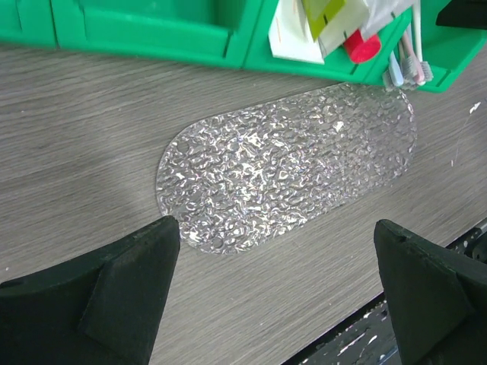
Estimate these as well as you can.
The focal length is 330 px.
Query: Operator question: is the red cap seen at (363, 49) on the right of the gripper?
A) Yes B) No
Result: A
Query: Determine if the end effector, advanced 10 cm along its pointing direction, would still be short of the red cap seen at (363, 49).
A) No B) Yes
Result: B
